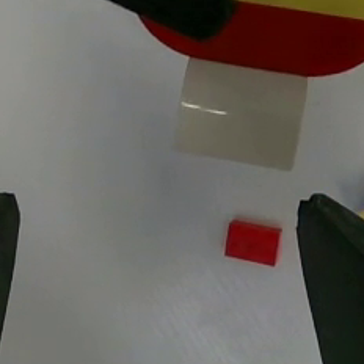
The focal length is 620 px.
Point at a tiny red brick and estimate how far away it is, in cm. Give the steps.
Location: (253, 240)
Opposite edges: (227, 237), (278, 247)
Span in pixels = sqrt((278 - 227)**2 + (247 - 237)**2) = 52 px
Physical span ~ 2.4 cm
Distance = focal length * physical span / span in pixels = 620 * 2.4 / 52 = 28.6 cm
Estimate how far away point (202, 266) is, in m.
0.30
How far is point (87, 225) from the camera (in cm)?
31.6
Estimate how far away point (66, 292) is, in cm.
32.0
